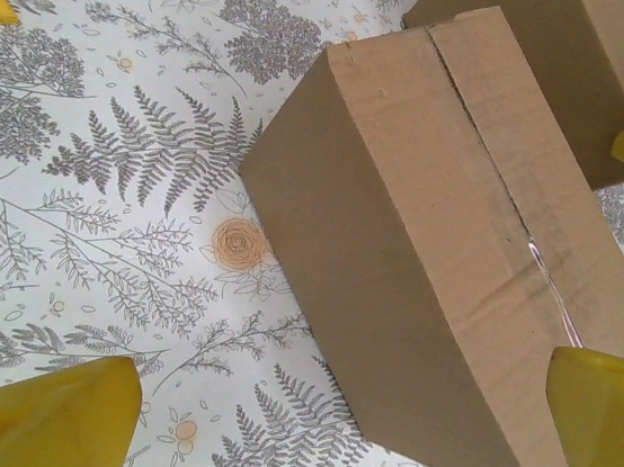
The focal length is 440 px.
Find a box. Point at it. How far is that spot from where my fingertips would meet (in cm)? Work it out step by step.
Where the fingertips would meet: pixel (340, 373), depth ≈ 9.4 cm
Box: pixel (407, 176), depth ≈ 19.9 cm
Ahead = object depth - fingertip depth = 19.9 - 9.4 = 10.5 cm
Right of the fingertips ≈ 3.2 cm
Down from the fingertips ≈ -5.1 cm
Total distance = √(ahead² + right² + down²) = √(10.5² + 3.2² + (-5.1)²) = 12.1 cm
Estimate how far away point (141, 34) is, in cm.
33.7
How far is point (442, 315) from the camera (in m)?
0.192
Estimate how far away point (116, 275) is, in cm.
29.1
